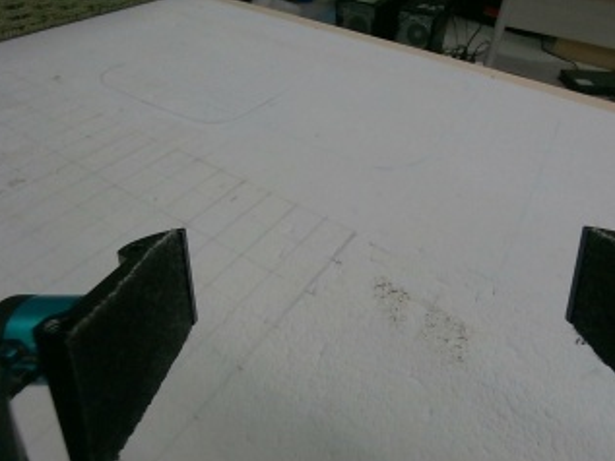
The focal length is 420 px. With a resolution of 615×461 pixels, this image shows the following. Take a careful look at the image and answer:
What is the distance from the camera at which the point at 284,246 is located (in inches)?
8.67

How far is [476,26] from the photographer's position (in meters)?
2.330

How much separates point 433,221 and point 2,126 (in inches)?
11.60

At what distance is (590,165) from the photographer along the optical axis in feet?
0.922

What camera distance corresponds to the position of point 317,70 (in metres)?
0.383

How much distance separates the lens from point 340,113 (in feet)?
1.070

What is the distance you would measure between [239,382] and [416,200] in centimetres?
14.6

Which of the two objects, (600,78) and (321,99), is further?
(600,78)

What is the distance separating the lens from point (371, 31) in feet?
5.172

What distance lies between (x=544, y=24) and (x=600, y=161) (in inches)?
65.09

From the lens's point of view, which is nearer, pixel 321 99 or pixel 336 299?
pixel 336 299

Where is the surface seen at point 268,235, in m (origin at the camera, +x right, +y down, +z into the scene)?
(-0.020, 0.003, 0.227)

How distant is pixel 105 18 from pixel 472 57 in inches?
75.06

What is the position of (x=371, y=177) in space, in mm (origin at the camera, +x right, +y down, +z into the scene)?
(41, -34, 266)

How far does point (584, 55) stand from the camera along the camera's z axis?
6.672ft

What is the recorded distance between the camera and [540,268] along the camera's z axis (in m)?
0.211

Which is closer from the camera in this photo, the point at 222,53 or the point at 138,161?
the point at 138,161
